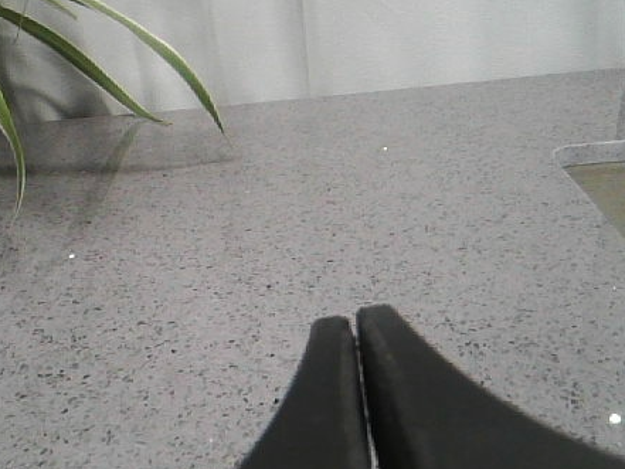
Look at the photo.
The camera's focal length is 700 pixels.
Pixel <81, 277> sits 371 millimeters from the camera.
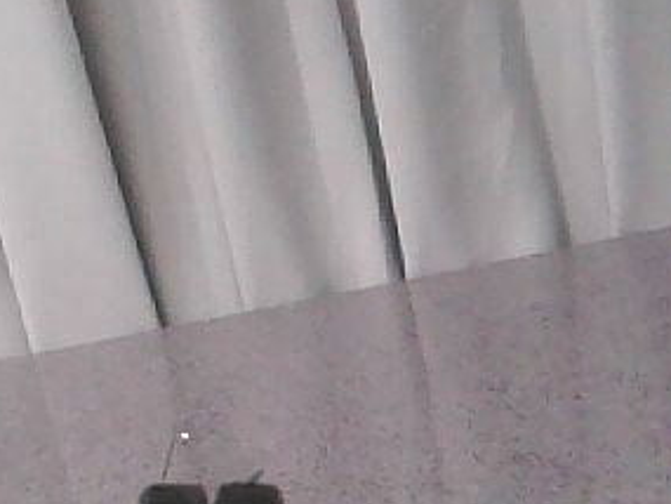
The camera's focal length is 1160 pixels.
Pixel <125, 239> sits 779 millimeters from the camera.
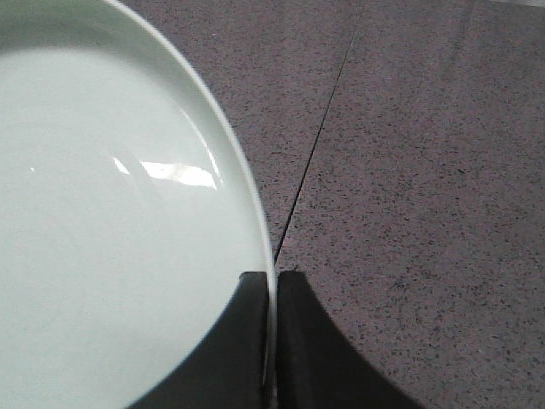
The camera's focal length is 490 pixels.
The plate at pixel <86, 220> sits 149 millimeters from the camera.
